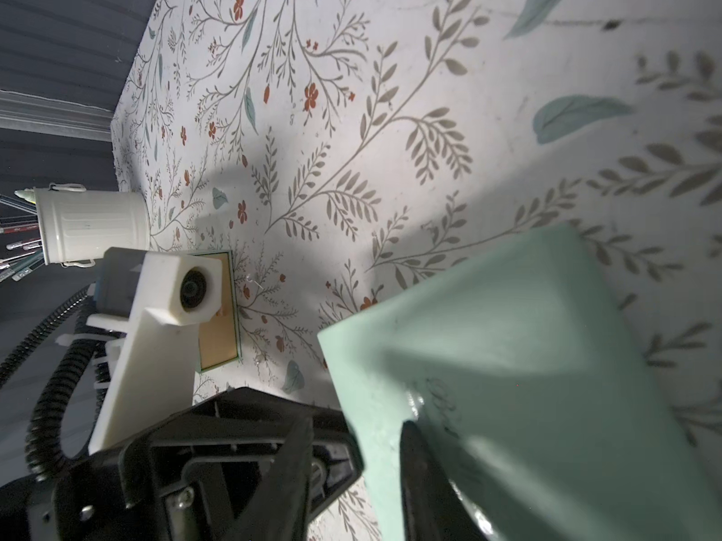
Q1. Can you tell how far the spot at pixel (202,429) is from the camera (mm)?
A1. 124 mm.

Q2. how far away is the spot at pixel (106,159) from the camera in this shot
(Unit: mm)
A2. 625 mm.

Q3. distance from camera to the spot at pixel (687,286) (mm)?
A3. 79 mm.

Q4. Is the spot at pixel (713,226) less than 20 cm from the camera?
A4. Yes.

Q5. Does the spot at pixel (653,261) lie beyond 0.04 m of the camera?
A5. Yes.

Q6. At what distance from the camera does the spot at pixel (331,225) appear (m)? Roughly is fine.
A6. 0.17 m.

